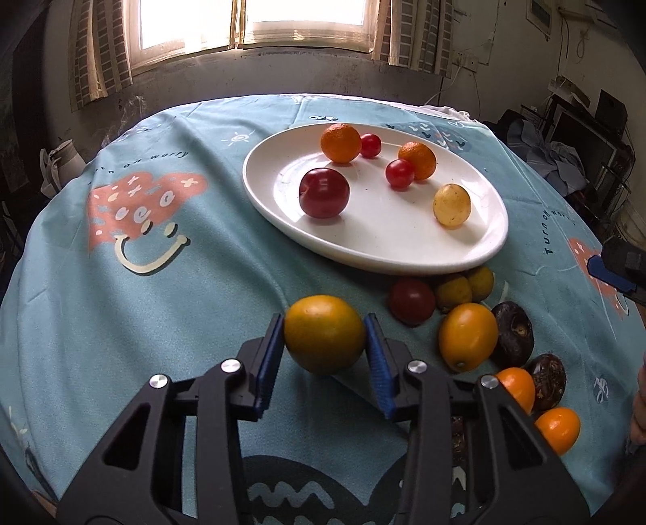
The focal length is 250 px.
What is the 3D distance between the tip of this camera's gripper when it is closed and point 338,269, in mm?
43

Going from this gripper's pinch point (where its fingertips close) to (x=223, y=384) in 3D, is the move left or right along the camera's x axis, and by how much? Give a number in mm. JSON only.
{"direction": "left", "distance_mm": 31}

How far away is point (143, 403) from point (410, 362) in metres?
0.091

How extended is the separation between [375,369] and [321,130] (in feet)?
0.930

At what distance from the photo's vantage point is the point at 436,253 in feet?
0.593

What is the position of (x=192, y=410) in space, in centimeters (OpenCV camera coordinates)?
(-4.4, 5.2, 6.3)

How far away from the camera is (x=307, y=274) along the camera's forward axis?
0.523 feet

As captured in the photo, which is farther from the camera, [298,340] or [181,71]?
[181,71]

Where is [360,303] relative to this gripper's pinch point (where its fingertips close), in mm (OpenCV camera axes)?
(23, -5, 19)

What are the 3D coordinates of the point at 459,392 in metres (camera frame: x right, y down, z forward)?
(0.047, 0.047, 0.067)

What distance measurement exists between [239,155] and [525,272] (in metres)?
0.328

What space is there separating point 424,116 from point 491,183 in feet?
0.996

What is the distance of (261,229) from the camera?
18.1 cm

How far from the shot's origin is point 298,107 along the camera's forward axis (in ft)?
1.428

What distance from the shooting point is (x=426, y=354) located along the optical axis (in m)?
0.132

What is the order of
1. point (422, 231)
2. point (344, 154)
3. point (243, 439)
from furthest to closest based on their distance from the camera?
point (344, 154) → point (422, 231) → point (243, 439)

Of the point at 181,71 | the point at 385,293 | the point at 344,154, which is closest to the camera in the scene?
the point at 385,293

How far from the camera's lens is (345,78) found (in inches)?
33.45

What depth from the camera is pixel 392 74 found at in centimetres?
84.1

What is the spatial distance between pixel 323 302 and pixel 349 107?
472 millimetres

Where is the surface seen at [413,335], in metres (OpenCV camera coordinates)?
(0.056, 0.049, 0.140)

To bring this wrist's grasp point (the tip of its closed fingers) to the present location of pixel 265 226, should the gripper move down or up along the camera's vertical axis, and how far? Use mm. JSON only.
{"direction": "up", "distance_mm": 57}

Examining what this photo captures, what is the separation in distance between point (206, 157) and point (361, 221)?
0.184m

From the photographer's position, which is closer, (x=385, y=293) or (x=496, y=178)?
(x=385, y=293)

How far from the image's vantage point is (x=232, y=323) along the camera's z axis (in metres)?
0.136

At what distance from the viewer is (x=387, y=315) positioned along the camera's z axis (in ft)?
0.480

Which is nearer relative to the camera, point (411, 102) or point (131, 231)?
point (131, 231)
